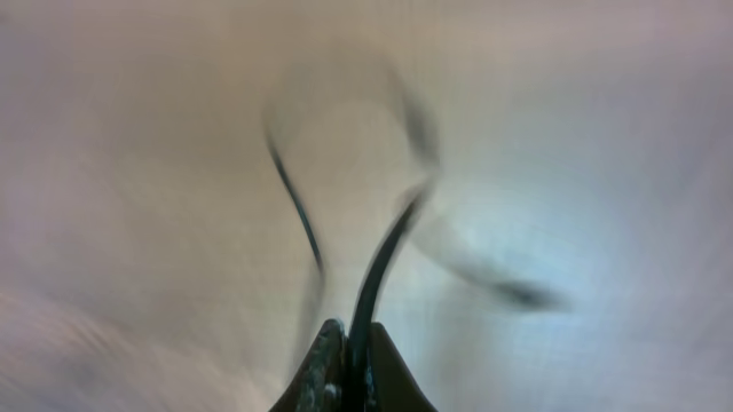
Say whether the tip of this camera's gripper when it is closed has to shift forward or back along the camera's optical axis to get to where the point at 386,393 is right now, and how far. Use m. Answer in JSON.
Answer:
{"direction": "back", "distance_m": 0.034}

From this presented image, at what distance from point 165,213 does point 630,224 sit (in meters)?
0.413

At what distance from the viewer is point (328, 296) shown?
30.8 cm

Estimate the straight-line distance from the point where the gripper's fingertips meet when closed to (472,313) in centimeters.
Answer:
20.2

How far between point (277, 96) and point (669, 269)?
1.199 ft

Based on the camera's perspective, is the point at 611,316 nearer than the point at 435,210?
Yes

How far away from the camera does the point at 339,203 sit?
0.332m

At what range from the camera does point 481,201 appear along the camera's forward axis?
0.298m

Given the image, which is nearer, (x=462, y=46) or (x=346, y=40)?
(x=462, y=46)

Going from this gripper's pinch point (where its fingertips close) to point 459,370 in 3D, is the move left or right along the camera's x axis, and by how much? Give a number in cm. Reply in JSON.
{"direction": "right", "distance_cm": 6.9}

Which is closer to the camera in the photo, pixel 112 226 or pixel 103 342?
pixel 103 342

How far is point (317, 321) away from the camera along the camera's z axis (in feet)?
0.998

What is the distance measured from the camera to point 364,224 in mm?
319

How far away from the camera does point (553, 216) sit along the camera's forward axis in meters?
0.280

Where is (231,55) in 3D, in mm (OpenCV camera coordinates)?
(-152, -173, 429)

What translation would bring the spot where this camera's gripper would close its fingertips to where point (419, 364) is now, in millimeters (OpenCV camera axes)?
(42, 83, 178)

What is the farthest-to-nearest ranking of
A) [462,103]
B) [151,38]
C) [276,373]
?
[151,38] > [462,103] > [276,373]

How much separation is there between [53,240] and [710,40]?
655mm

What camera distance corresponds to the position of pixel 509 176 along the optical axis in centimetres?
29.9

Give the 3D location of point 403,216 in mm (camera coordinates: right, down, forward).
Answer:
(34, 11, 312)

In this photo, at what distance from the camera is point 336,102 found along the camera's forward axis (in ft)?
1.208

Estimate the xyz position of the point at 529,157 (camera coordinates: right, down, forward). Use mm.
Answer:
(135, -38, 299)

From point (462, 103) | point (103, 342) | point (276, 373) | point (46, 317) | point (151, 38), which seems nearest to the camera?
point (276, 373)

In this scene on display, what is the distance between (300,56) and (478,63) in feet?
0.609

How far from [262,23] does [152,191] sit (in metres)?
0.228

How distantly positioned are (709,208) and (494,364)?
0.183m

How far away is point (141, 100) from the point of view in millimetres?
448
